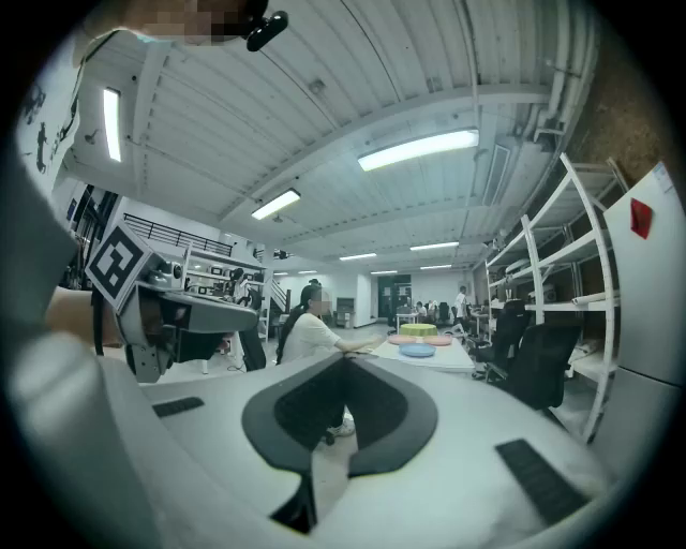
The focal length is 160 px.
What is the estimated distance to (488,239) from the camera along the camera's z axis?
11.710 ft

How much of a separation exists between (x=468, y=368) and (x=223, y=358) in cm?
331.2

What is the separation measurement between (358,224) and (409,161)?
5.830 feet

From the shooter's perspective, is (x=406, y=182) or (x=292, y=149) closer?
(x=292, y=149)

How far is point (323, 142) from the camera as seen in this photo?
5.050ft

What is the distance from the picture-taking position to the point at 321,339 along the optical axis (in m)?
0.996

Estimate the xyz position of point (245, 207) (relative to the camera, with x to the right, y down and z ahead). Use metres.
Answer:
(-2.069, -1.341, 3.029)

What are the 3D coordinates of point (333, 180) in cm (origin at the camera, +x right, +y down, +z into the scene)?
(-14.1, -141.4, 235.8)

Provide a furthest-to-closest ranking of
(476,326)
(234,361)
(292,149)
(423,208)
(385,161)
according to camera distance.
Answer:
(476,326) > (423,208) > (234,361) > (292,149) > (385,161)

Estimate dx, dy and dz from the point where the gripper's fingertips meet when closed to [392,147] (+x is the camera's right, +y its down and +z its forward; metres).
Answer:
(0.484, -1.224, 1.181)

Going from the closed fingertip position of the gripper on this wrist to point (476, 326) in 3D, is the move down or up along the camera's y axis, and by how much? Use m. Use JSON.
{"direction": "down", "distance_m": 1.543}

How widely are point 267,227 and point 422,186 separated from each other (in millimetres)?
3804

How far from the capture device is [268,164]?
1960 mm

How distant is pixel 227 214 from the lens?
292.8cm

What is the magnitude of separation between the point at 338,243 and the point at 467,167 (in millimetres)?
3962

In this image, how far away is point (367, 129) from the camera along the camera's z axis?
51.25 inches

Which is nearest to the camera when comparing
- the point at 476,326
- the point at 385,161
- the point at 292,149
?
the point at 385,161

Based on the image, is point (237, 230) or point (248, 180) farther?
point (237, 230)

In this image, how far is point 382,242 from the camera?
488.5 centimetres

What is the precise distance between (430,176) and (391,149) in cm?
114.1

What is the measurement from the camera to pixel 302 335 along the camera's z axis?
102.9 cm

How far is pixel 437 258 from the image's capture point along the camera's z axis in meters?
5.067

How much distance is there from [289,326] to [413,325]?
7.722 ft

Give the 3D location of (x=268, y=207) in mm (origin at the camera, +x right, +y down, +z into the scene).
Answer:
(-1230, -1039, 2443)

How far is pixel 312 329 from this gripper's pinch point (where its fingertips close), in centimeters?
99.3

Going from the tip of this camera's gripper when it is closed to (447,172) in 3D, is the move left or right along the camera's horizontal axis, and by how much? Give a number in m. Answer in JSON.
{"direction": "right", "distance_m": 1.531}

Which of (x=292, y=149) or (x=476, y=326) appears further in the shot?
(x=476, y=326)
